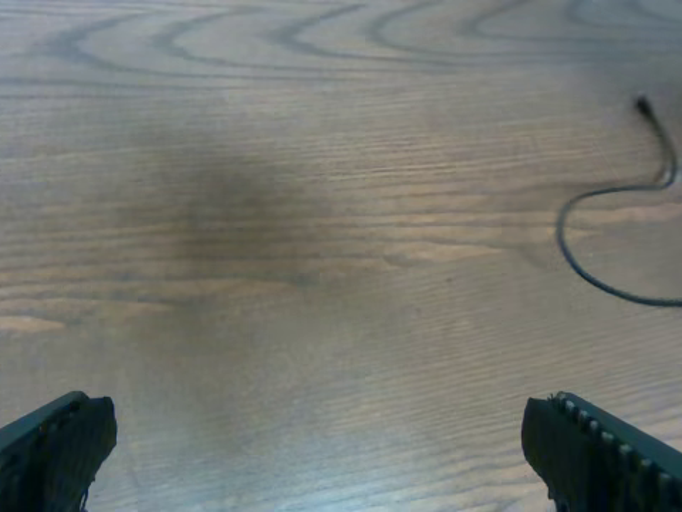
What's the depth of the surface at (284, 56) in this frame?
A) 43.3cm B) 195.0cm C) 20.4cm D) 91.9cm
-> A)
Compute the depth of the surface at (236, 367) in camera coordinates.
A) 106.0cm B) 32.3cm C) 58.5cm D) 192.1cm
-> B)
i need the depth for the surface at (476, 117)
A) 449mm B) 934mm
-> A)
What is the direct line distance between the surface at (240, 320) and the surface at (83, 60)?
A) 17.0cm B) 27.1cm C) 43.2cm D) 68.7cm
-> B)
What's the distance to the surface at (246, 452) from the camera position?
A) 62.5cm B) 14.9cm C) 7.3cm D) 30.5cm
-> D)
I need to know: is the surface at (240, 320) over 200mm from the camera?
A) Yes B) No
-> A)
